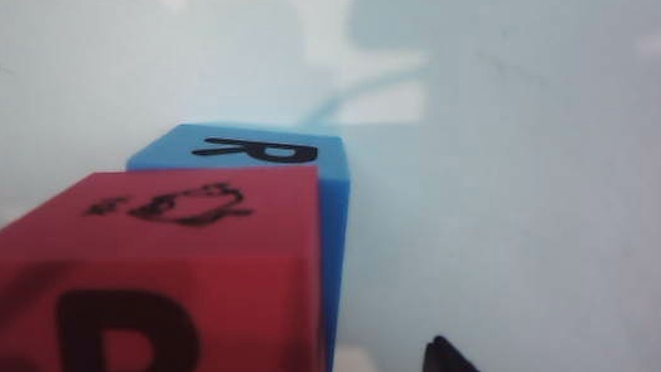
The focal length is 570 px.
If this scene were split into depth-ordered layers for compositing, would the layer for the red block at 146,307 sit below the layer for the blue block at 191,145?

no

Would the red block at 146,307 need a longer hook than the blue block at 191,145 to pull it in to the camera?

no

